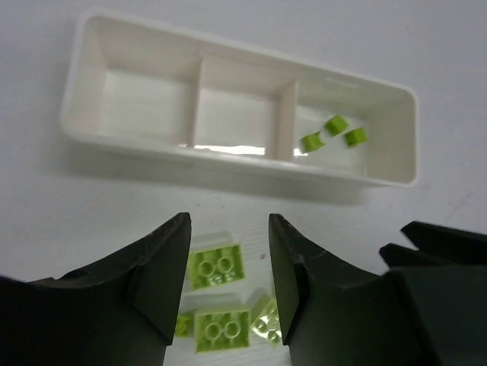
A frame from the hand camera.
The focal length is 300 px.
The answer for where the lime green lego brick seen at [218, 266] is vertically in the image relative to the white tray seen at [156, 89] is down.
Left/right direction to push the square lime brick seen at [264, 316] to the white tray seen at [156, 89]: left.
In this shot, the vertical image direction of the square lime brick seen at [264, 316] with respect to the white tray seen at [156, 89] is down.
